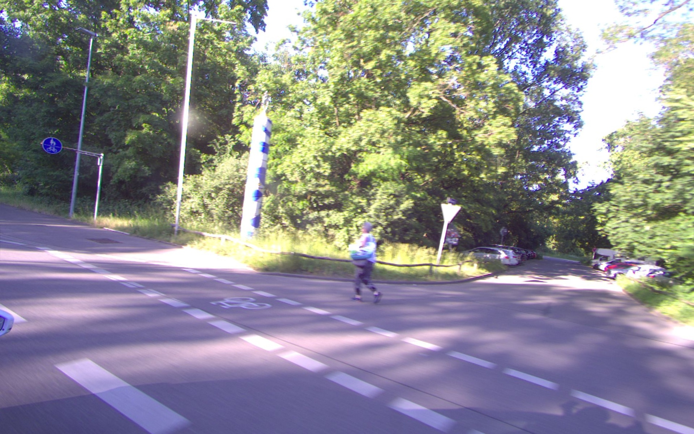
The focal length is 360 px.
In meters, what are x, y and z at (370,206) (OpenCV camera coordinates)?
(0.93, -0.80, 14.84)

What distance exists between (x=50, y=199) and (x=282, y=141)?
16701 mm

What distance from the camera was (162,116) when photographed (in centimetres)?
1824

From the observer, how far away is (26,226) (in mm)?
12722

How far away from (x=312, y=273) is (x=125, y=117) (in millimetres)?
14273

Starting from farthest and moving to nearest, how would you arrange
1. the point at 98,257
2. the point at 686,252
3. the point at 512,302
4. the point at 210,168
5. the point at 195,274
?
the point at 210,168
the point at 686,252
the point at 512,302
the point at 98,257
the point at 195,274

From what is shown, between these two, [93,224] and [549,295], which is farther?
[93,224]

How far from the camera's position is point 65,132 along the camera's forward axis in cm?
1893

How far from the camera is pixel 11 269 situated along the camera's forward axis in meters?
6.38

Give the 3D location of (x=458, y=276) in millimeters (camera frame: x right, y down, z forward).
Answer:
(4501, 1935, 14565)

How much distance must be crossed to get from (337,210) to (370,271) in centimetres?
799

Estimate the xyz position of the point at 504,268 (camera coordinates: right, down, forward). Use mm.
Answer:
(10271, 2649, 23432)

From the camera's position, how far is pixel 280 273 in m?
9.79

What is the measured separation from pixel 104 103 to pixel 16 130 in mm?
5735

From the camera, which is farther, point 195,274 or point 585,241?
point 585,241

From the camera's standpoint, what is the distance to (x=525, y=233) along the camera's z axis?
50807 millimetres

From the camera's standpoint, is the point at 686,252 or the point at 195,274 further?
the point at 686,252

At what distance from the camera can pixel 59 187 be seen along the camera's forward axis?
1936 cm

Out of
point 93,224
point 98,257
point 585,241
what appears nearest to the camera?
point 98,257

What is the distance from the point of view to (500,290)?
13132 mm

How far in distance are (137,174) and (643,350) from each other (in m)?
22.4

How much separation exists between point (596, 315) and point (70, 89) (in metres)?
24.3

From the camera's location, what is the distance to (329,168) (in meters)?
13.1
